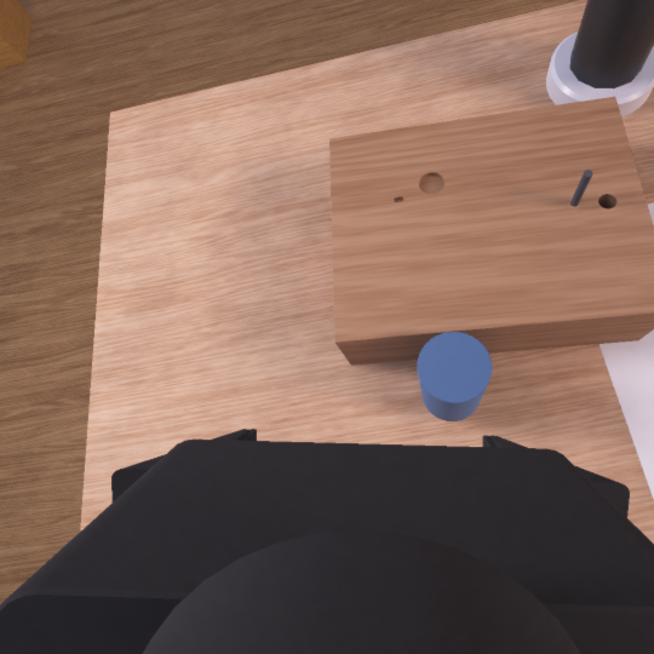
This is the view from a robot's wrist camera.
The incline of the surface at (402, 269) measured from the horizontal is 0 deg.
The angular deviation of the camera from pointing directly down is 23 deg.
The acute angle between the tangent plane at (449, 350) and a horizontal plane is 0 deg.
